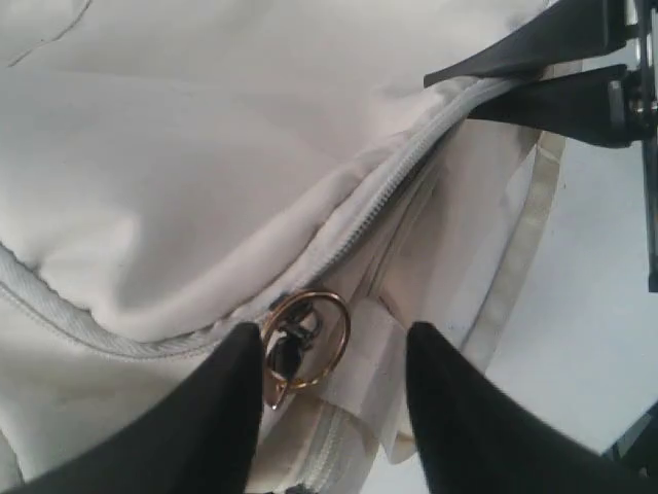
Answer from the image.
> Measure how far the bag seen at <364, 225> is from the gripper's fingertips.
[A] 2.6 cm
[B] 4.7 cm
[B]
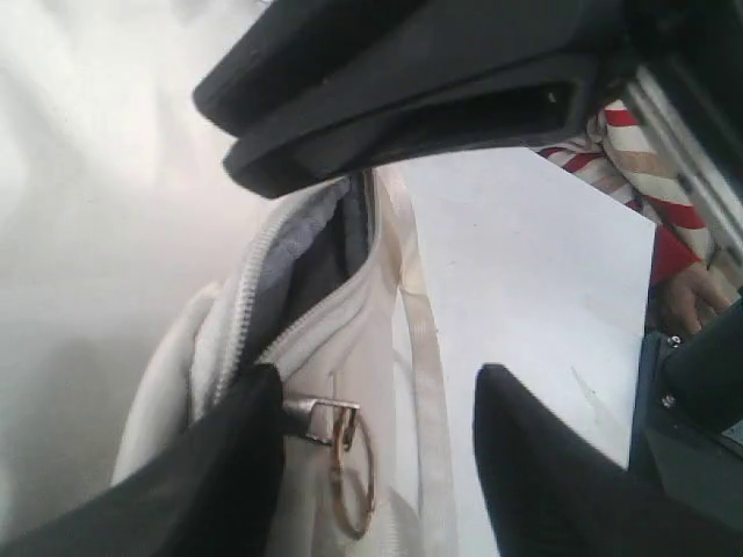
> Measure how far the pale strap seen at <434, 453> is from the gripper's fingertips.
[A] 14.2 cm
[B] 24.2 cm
[B]
